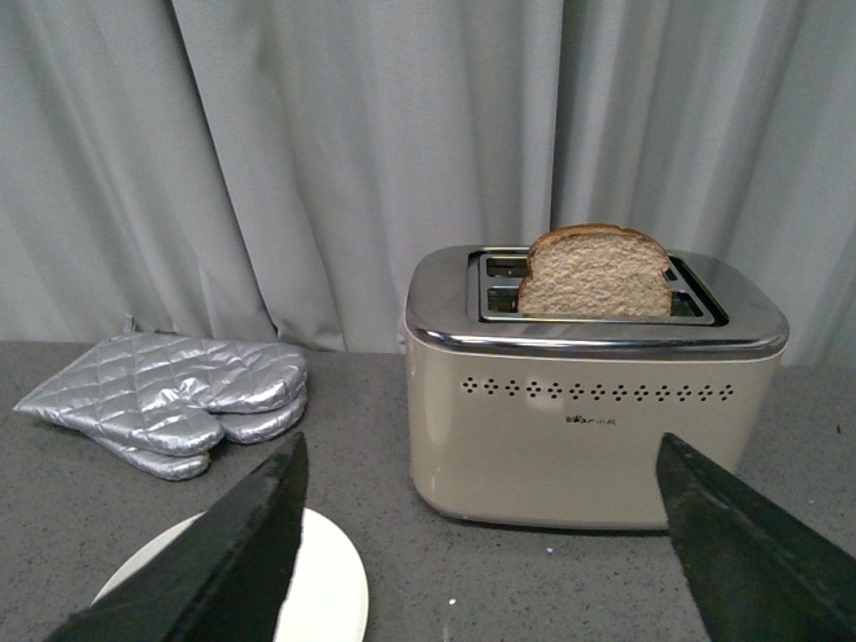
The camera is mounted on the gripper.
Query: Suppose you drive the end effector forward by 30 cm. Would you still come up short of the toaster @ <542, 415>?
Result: No
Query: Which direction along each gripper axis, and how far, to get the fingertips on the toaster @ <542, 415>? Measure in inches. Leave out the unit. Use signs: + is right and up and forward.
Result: 2.5, -5.9, 7.6
